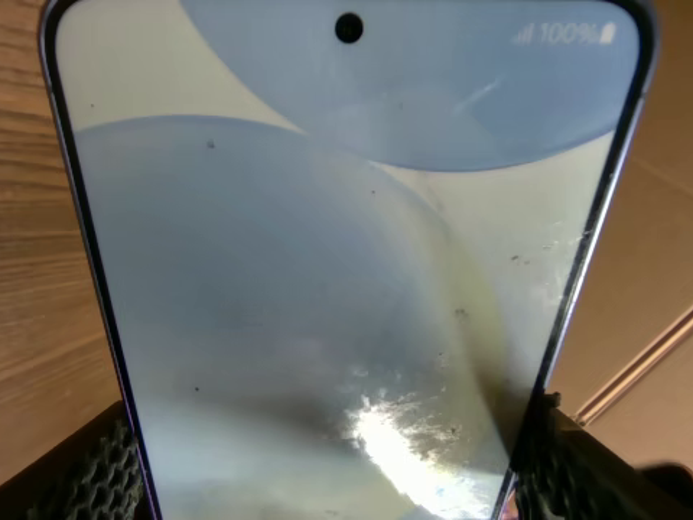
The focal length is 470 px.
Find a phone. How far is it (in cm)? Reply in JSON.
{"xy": [344, 158], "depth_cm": 6.3}
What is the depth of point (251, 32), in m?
0.06
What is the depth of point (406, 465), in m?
0.09
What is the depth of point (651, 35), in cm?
5.6
